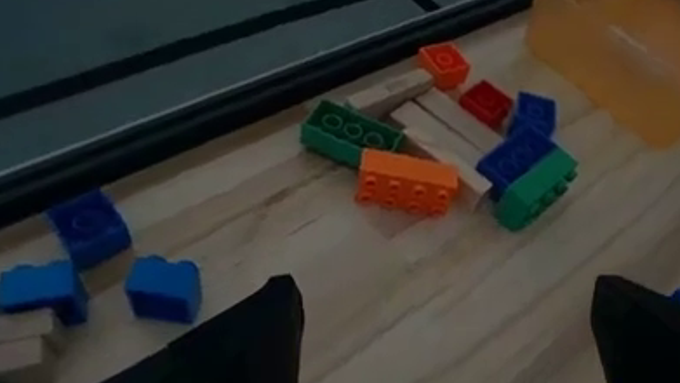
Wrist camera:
gripper has to go right for the green brick at (340,131)? True or false?
Answer:
false
Along the gripper's pointing direction, how far is the fingertip plane from the green brick at (340,131) (millimetres)? Roughly is fine. Leave out the unit.
Answer:
288
fingertips to the small blue brick at (162,282), forward component along the tool axis only (millimetres)? Roughly is fine. Leave out the unit.
Answer:
158
Sideways move to line up with the small blue brick at (162,282), please. Report lengths in millimetres. Roughly is fine. Leave out the unit. Positive means right.
Answer:
-133
How much farther forward along the approach axis is the orange brick at (406,183) than the fingertips (millimetres)? Roughly is fine. Leave out the unit.
Answer:
251
Which side of the fingers is the orange brick at (406,183) on, and how far over (millimetres)? Roughly is fine. Leave out the unit. Use signs: + is right.
Answer:
-10
